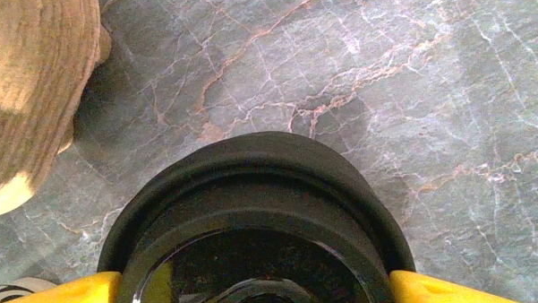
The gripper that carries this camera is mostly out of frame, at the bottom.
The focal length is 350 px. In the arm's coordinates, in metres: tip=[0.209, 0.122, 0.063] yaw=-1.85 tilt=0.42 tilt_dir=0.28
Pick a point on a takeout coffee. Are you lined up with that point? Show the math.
Takeout coffee: pixel (251, 240)
Going straight down, the gripper lands at: (256, 288)
Offset right in the picture ≈ 0.002 m
Offset up in the picture ≈ 0.017 m
Picture right, in the arm's axes = (cos(yaw), sin(yaw)) = (cos(-1.85), sin(-1.85)) = (-0.276, -0.961)
Picture up, in the arm's axes = (-sin(yaw), cos(yaw)) = (0.961, -0.276)
Move = offset right * picture right + offset up * picture up = 0.002 * (-0.276, -0.961) + 0.017 * (0.961, -0.276) = (0.016, -0.007) m
New position = tip + move = (0.209, 0.122) + (0.016, -0.007) = (0.225, 0.115) m
Distance to move = sqrt(0.016^2 + (-0.007)^2) = 0.017 m
Lined up (within 0.02 m)? 0.017 < 0.02, so yes
